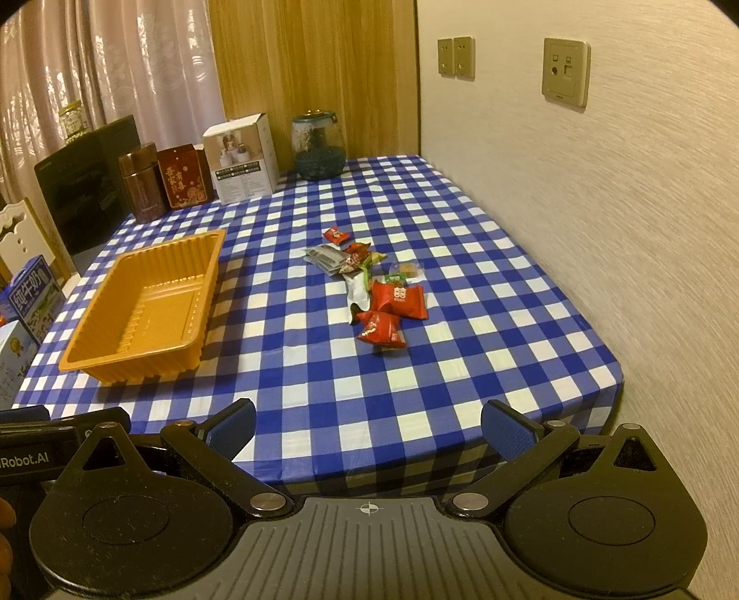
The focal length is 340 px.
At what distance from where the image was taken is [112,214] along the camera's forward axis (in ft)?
2.794

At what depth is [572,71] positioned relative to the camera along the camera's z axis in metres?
0.274

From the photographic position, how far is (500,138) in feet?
1.622

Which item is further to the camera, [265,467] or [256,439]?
[256,439]

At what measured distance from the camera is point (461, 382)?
13.27 inches

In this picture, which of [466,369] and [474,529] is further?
[466,369]

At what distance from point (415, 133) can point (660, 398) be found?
85.8 cm

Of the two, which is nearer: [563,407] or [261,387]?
[563,407]

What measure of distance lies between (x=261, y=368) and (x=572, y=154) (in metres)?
0.458

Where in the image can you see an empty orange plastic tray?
(93,365)

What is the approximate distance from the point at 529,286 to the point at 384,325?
0.226m

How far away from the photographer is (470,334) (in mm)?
387

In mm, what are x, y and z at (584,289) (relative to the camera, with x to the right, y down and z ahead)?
(280, -40, 385)

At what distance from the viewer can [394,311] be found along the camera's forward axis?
409mm

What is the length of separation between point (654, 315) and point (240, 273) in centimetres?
56.6

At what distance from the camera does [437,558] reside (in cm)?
4.4

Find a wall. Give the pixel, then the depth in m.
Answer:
(624,208), 0.284 m

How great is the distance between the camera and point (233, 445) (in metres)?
0.102

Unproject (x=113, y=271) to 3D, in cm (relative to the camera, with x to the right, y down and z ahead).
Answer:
(-41.8, -8.0, 45.2)
